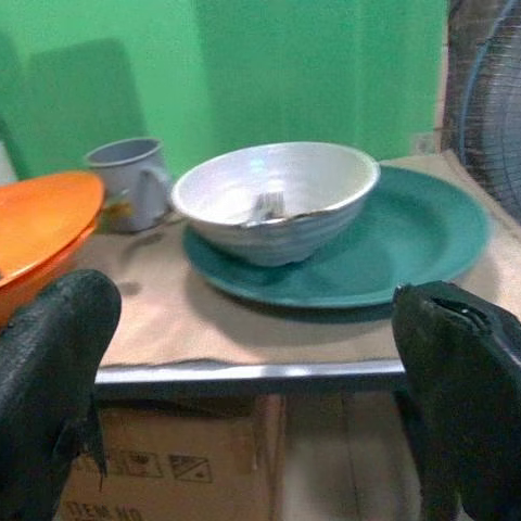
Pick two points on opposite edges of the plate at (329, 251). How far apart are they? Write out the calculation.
Actual span ≈ 20.0 cm
Endpoints: (218, 287), (479, 205)
Span in the image = sqrt((479 - 218)^2 + (287 - 205)^2) = 274 px
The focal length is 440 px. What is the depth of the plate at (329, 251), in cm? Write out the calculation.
Depth = focal length * actual span / span in the image = 440 * 20.0 / 274 = 32.1 cm
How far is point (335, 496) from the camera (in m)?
0.849
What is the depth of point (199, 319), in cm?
31.6
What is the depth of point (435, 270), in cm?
28.9
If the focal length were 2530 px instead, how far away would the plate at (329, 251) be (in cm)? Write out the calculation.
Depth = focal length * actual span / span in the image = 2530 * 20.0 / 274 = 184.7 cm
